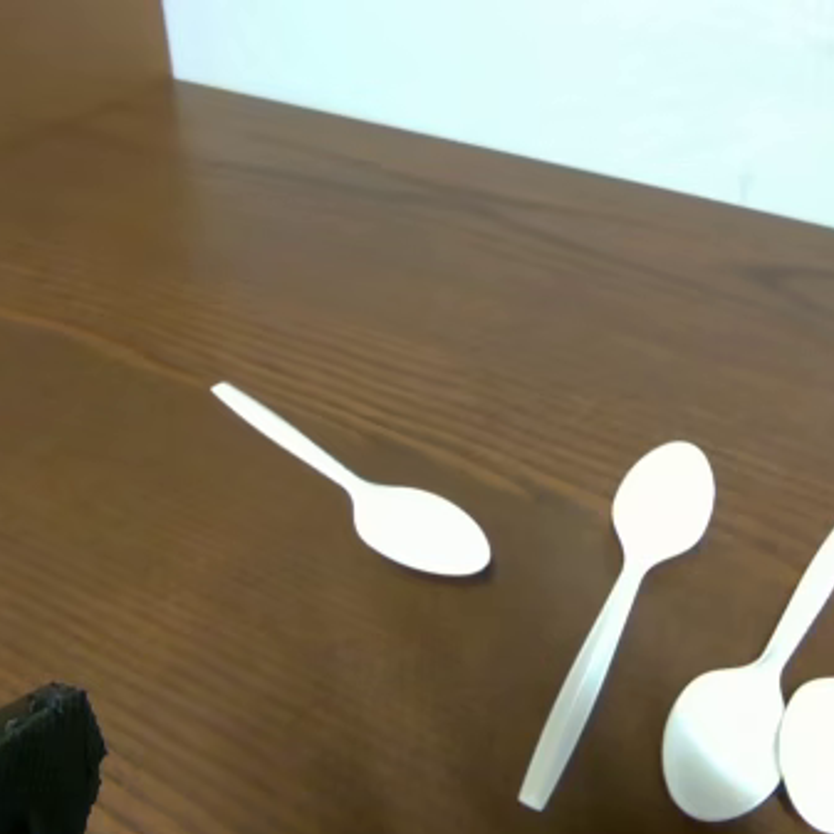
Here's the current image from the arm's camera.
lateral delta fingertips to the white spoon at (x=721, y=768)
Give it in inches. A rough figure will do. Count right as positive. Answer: 3
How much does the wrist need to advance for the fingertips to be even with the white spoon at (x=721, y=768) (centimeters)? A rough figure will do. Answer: 10
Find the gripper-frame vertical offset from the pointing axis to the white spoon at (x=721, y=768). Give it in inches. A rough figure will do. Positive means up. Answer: -5
